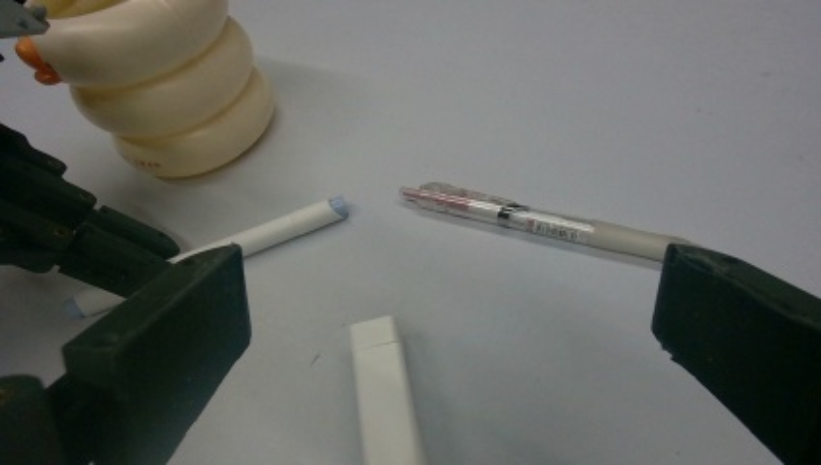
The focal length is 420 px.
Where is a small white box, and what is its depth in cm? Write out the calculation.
Pixel: (386, 386)
Edge pixels: (357, 400), (408, 389)
Apparent size = sqrt((408 - 357)^2 + (400 - 389)^2) = 52 px
True size ≈ 1.8 cm
Distance from the camera = focal length * true size / apparent size = 420 * 1.8 / 52 = 14.5 cm
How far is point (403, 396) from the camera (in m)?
0.145
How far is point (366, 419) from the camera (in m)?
0.142
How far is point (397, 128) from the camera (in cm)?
26.0
